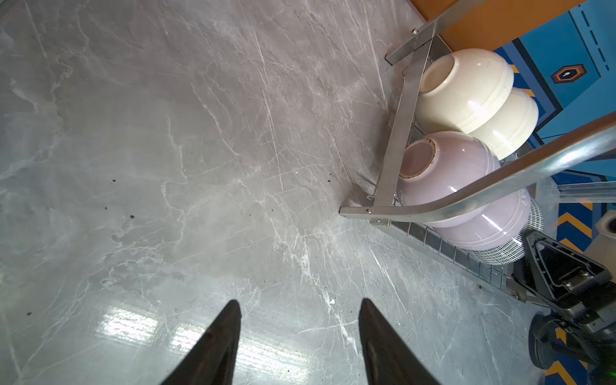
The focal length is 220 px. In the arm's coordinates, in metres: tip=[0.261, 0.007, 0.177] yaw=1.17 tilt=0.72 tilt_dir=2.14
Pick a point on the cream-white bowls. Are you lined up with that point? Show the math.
Cream-white bowls: at (466, 86)
Going straight down, the gripper lands at: (236, 252)
Error right in the picture ~ 0.238 m
Error up in the picture ~ 0.179 m
Picture right, in the arm's axes = (cos(yaw), sin(yaw)) = (cos(1.17), sin(1.17)) = (0.390, 0.921)
Picture up, in the arm's axes = (-sin(yaw), cos(yaw)) = (-0.921, 0.390)
Move = error right * picture right + error up * picture up = 0.238 * (0.390, 0.921) + 0.179 * (-0.921, 0.390) = (-0.072, 0.289) m
Target = tip + move = (0.261, 0.007) + (-0.072, 0.289) = (0.189, 0.296) m
Distance to move = sqrt((-0.072)**2 + 0.289**2) = 0.298 m
Lined up (within 0.02 m)? 0.298 >= 0.02, so no
